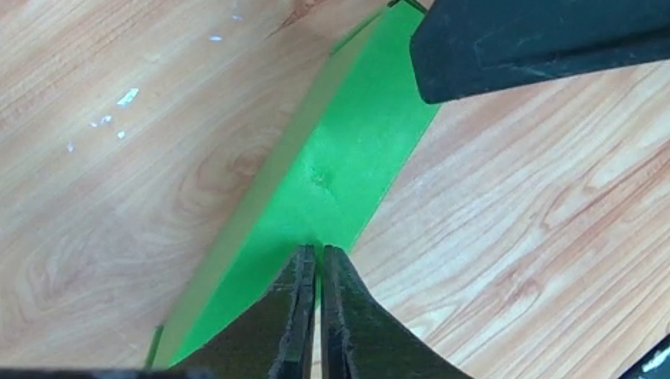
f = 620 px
Which of the surface at column 79, row 107 and the surface at column 320, row 181 is at the greater distance from the camera? the surface at column 79, row 107
Which of the surface at column 401, row 130 and the surface at column 570, row 257 is at the front, depth-wise? the surface at column 401, row 130
How far is the surface at column 559, row 279 from me, looking through this camera? Roughly is fine. 25cm
